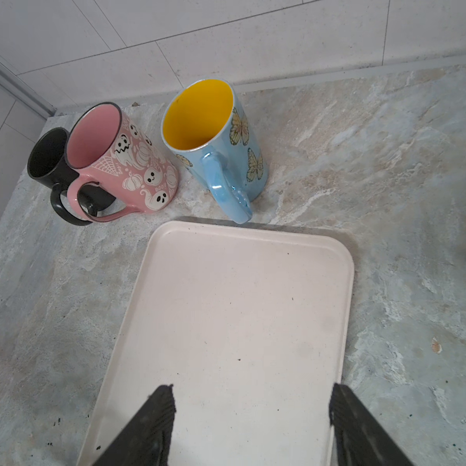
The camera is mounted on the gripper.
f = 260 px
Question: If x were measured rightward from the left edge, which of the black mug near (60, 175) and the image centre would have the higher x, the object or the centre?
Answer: the centre

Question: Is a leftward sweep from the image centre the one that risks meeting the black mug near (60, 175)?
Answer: yes

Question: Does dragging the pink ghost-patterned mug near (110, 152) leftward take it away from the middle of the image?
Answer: yes

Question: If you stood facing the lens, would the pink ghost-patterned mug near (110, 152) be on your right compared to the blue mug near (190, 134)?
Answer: yes

